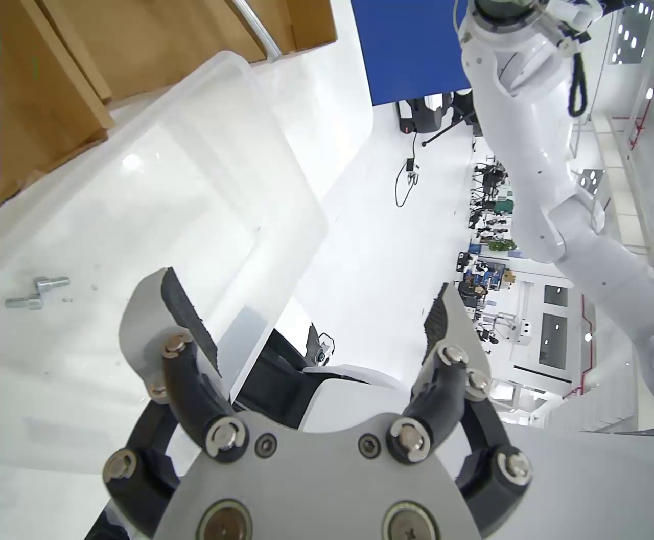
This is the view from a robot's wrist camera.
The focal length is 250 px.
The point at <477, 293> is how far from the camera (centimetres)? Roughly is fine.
583 cm
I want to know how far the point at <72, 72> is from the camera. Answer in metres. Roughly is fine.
0.12 m
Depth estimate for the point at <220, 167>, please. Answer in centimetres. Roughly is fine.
28 cm
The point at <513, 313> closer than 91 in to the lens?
No
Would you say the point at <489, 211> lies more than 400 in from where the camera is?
No
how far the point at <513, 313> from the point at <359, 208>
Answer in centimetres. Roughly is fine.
563 cm
